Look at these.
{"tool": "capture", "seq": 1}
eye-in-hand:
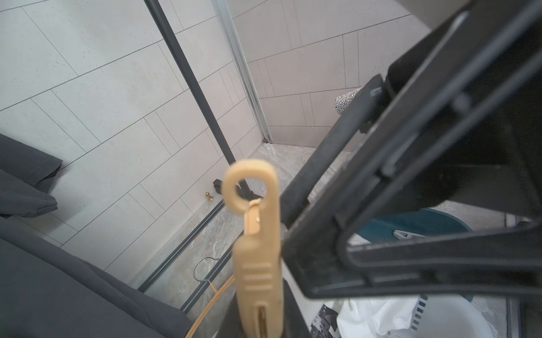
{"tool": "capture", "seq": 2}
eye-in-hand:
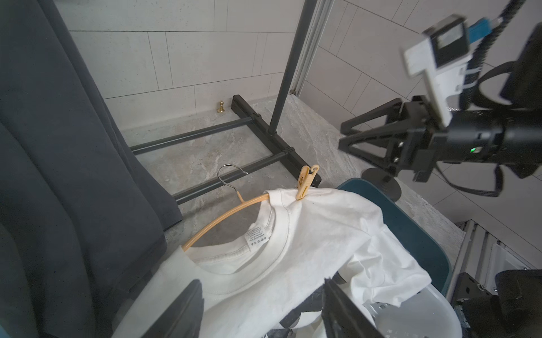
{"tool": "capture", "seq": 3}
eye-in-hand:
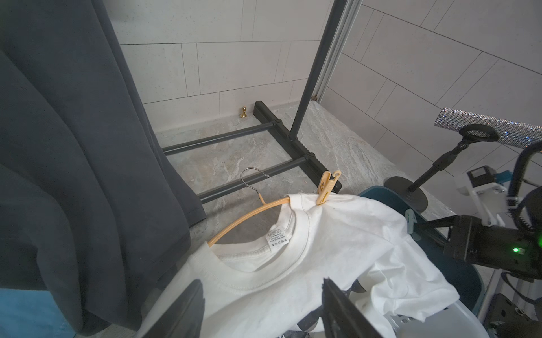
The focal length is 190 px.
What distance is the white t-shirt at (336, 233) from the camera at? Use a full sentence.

The white t-shirt at (336, 233) appears at a camera distance of 28.6 centimeters.

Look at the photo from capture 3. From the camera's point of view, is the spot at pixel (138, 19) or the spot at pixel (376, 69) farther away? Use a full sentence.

When the spot at pixel (376, 69) and the spot at pixel (138, 19) are compared by camera distance, the farther is the spot at pixel (376, 69).

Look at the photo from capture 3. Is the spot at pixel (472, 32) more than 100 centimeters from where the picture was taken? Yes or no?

no

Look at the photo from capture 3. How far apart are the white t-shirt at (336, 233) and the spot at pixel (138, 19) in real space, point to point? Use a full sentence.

The straight-line distance between the white t-shirt at (336, 233) and the spot at pixel (138, 19) is 51.3 centimeters.

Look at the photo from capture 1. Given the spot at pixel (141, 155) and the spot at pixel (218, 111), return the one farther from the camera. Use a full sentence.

For the spot at pixel (141, 155) versus the spot at pixel (218, 111), the deeper object is the spot at pixel (218, 111).

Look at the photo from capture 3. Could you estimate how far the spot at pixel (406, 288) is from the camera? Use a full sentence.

The distance between the lens and the spot at pixel (406, 288) is 26.6 centimeters.

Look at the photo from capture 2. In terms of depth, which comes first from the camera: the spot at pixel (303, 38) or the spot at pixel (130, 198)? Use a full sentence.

For the spot at pixel (303, 38) versus the spot at pixel (130, 198), closer to the camera is the spot at pixel (130, 198).

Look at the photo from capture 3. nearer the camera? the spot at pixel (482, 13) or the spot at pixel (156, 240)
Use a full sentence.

Measured from the camera, the closer of the spot at pixel (482, 13) and the spot at pixel (156, 240) is the spot at pixel (156, 240).

